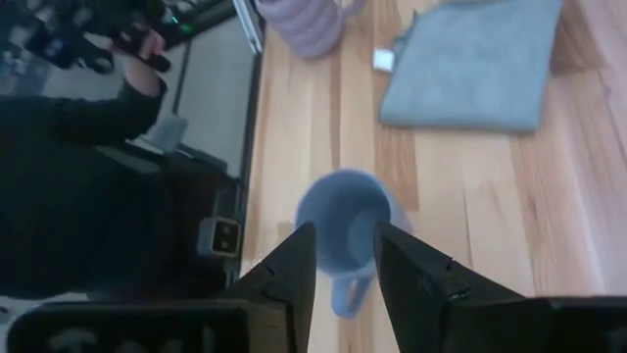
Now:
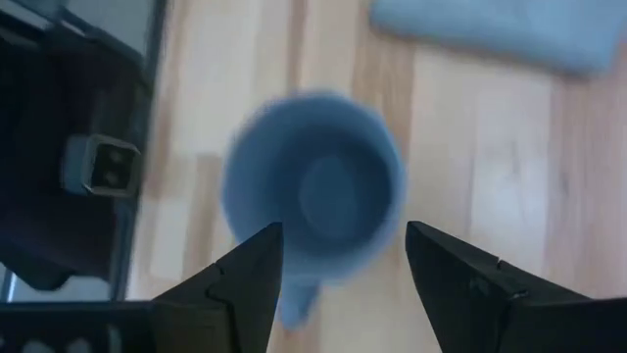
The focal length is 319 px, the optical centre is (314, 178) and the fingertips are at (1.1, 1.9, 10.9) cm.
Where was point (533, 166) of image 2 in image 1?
[507, 196]
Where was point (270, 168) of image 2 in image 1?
[323, 219]
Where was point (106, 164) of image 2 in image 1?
[221, 235]
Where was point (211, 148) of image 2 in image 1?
[286, 218]
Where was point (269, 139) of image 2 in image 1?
[320, 200]
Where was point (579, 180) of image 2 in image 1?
[542, 202]
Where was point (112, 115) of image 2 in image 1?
[223, 204]
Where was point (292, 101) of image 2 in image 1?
[330, 176]
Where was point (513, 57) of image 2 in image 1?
[477, 128]
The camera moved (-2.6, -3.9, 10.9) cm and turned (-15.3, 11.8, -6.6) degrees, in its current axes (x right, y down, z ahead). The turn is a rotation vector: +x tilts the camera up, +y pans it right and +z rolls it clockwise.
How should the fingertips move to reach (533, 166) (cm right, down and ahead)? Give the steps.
Match in image 1: (507, 196)
Lens distortion: small
Without the rotation = (507, 196) rotated by (15.3, -11.8, 6.6) degrees = (429, 129)
Disparity in x = 429 - 533 = -104 px
Pixels from centre = 429 - 314 = 115 px
Depth = (focal length · move right - pixels from centre · move ahead) / disparity = (319 · (-2.6) - 115 · 10.9) / (-104) = (-829.4 - 1253.5) / (-104) = -2082.9 / (-104) = 20.0 cm
Right of the camera ≈ 13.9 cm
Down from the camera ≈ -0.8 cm
From the fingertips = (right, down, depth) - fingertips = (13.9, -0.8, 20.0) - (1.1, 1.9, 10.9) = (12.8, -2.7, 9.1) cm
Between the fingers? no
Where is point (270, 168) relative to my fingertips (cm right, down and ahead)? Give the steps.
Match in image 1: (323, 219)
Lens distortion: small
Without the rotation = (323, 219) rotated by (15.3, -11.8, 6.6) degrees = (257, 130)
Disparity in y = 130 - 168 = -38 px
Pixels from centre = 130 - 178 = -48 px
Depth = (focal length · move down - pixels from centre · move ahead) / disparity = (319 · (-3.9) - (-48) · 10.9) / (-38) = (-1244.1 - (-523.2)) / (-38) = -720.9 / (-38) = 19.0 cm
Right of the camera = (x - centre x) · depth / focal length = (270 - 314) · 19.0 / 319 = -2.6 cm
Down from the camera = (y - centre y) · depth / focal length = (168 - 178) · 19.0 / 319 = -0.6 cm
From the fingertips = (right, down, depth) - fingertips = (-2.6, -0.6, 19.0) - (1.1, 1.9, 10.9) = (-3.7, -2.5, 8.1) cm
Between the fingers? no
